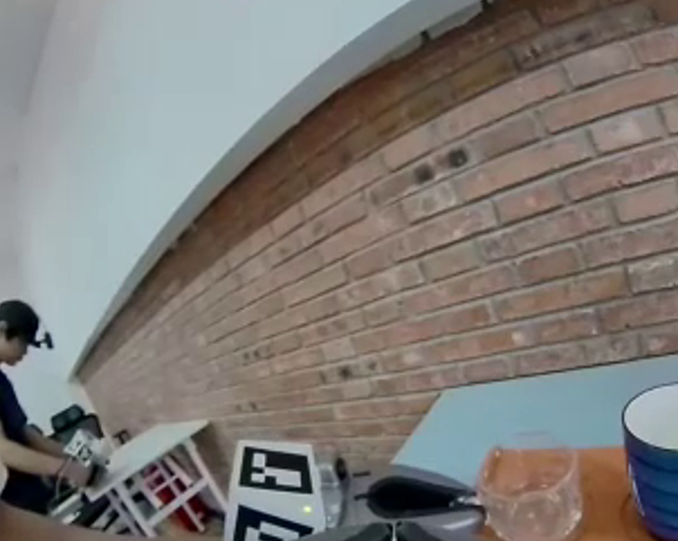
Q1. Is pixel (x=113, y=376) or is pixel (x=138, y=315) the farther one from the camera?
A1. Pixel (x=113, y=376) is more distant.

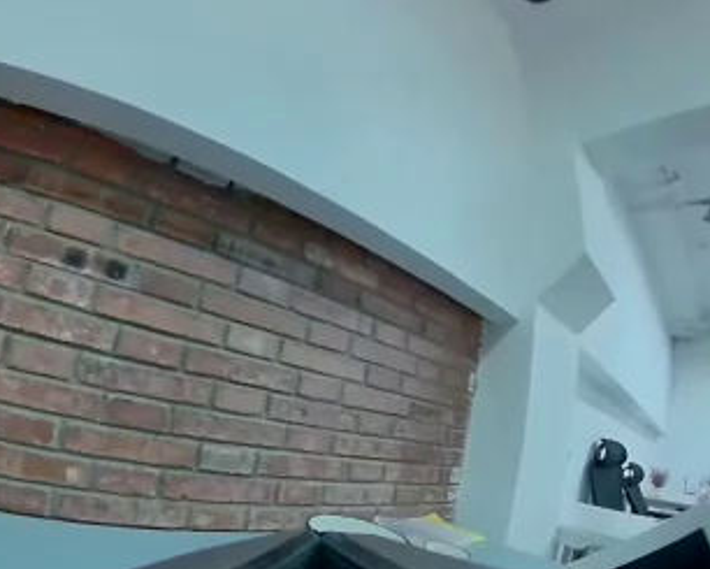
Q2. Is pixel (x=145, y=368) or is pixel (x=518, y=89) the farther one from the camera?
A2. Pixel (x=518, y=89) is more distant.

